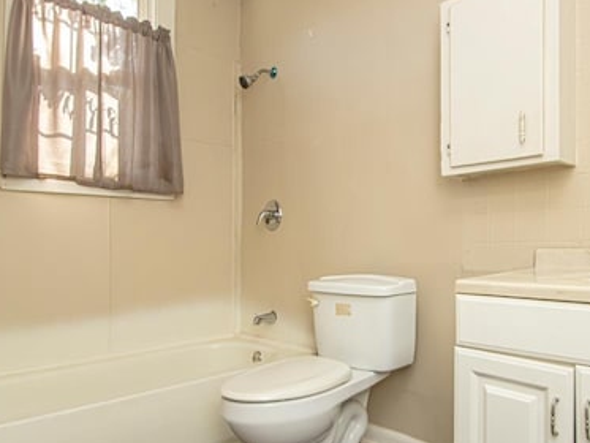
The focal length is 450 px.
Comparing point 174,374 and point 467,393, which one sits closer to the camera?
point 467,393

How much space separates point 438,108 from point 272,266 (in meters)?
1.27

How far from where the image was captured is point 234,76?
285 cm

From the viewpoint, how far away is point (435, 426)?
1684mm

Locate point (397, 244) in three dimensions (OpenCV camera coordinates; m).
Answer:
(0.45, 0.10, 1.88)

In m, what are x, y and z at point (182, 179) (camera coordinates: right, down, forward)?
(-0.59, -0.22, 2.56)

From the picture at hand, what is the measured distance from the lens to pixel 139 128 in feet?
7.86

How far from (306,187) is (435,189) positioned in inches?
31.1

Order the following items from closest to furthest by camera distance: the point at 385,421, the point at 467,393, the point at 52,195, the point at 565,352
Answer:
the point at 565,352, the point at 467,393, the point at 385,421, the point at 52,195

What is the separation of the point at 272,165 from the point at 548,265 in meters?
1.61

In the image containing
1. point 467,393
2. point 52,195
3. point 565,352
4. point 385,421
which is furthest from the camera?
point 52,195

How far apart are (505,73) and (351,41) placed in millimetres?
929

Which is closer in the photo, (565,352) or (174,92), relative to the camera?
(565,352)

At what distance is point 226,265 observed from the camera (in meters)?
2.76

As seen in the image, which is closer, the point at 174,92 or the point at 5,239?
the point at 5,239

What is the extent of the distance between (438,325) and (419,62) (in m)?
1.08

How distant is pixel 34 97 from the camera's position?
214 centimetres

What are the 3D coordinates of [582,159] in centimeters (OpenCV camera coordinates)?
(92, -20, 132)

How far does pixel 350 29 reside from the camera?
2.15 m

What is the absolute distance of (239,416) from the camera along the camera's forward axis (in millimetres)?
1406

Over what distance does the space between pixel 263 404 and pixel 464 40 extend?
54.1 inches

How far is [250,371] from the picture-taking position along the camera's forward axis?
167 cm

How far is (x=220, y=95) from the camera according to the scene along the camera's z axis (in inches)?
110
